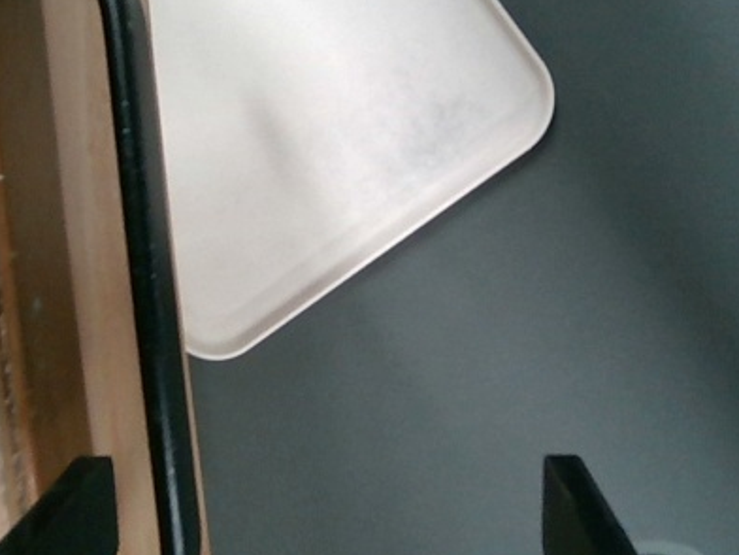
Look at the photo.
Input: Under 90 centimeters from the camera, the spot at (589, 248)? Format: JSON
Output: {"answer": true}
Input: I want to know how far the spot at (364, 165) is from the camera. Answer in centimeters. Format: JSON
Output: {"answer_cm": 42.0}
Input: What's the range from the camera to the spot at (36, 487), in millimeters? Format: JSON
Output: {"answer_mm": 162}
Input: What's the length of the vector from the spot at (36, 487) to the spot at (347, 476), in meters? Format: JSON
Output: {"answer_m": 0.302}
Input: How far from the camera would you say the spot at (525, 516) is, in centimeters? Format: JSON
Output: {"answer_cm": 43.9}
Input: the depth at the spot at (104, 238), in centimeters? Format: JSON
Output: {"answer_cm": 21.1}
